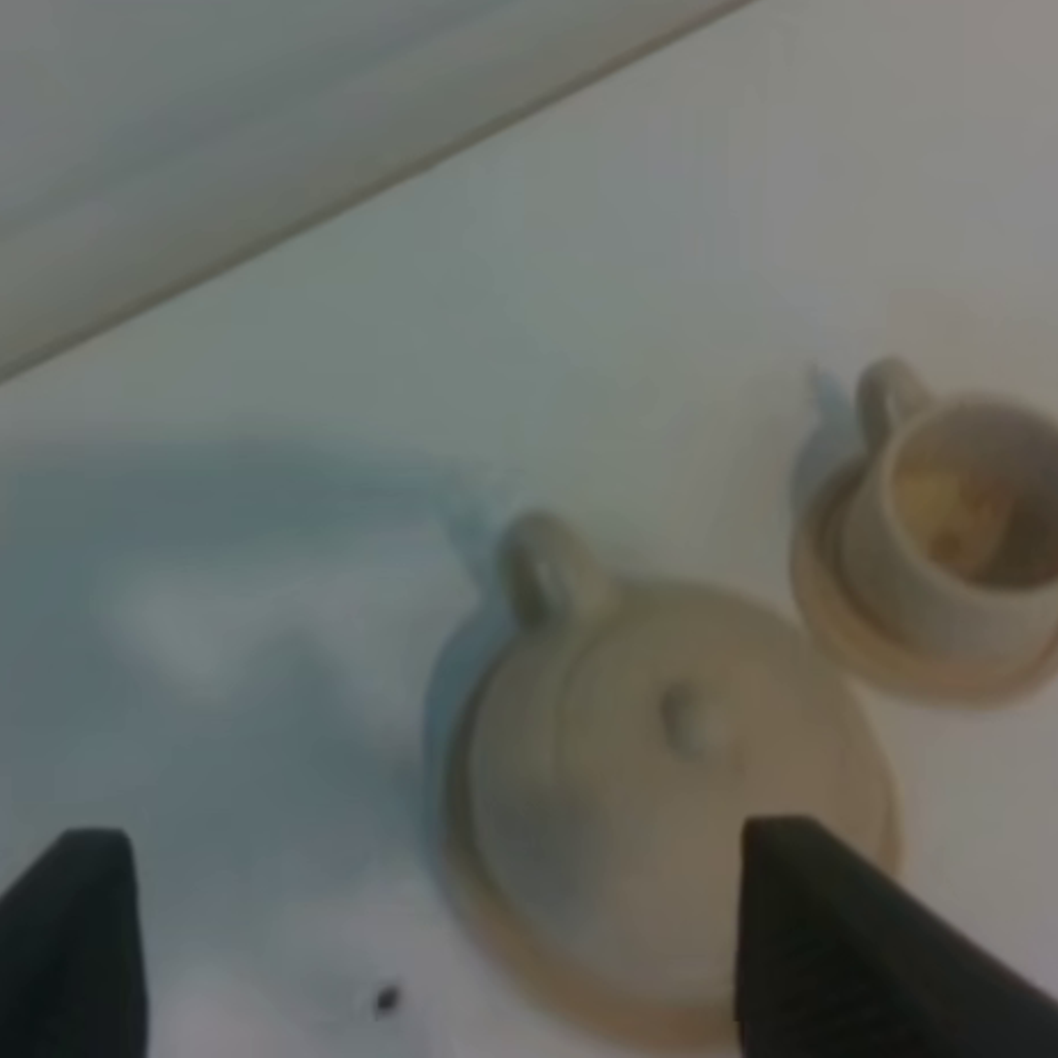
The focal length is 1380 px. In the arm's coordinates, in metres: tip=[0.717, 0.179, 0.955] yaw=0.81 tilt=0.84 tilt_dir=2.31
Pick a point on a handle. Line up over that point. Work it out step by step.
Handle: at (894, 395)
Where the gripper would land: (330, 1045)
Gap right in the image ≈ 0.146 m
Gap up in the image ≈ 0.160 m
Image right, in the arm's axes = (cos(yaw), sin(yaw)) = (cos(0.81), sin(0.81)) = (0.689, 0.724)
Image up, in the arm's axes = (-sin(yaw), cos(yaw)) = (-0.724, 0.689)
Move = gap right × image right + gap up × image up = 0.146 × (0.689, 0.724) + 0.160 × (-0.724, 0.689) = (-0.015, 0.216) m
Target = tip + move = (0.717, 0.179) + (-0.015, 0.216) = (0.702, 0.395) m
Distance to move = √((-0.015)² + 0.216²) = 0.217 m
Lined up before the move (within 0.02 m)? 0.217 ≥ 0.02, so no
